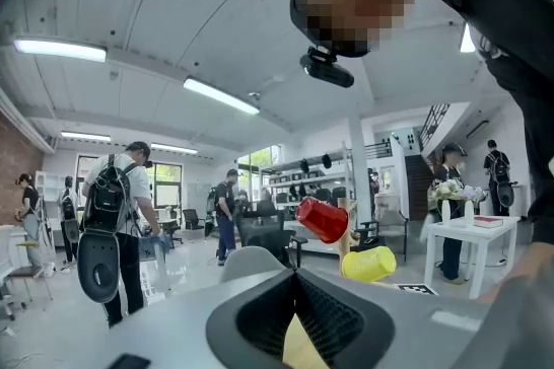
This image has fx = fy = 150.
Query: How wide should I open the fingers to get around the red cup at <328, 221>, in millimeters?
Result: around 58 mm
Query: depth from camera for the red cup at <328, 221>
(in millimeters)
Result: around 263 mm
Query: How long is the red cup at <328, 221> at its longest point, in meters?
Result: around 0.095 m
